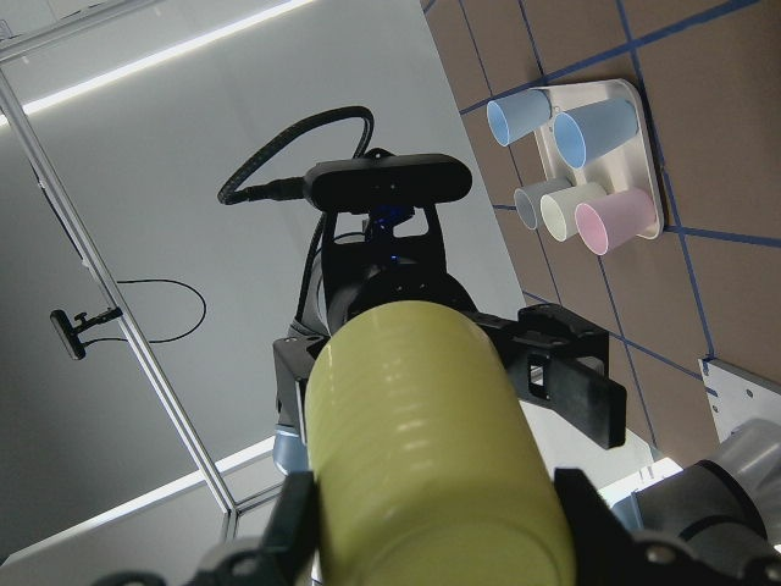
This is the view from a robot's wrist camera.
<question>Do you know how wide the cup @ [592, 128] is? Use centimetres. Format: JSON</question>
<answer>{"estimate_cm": 6.5}</answer>
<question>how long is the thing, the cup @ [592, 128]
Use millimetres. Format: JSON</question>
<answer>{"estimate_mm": 104}</answer>
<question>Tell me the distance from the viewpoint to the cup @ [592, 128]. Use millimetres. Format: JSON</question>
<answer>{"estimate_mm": 699}</answer>
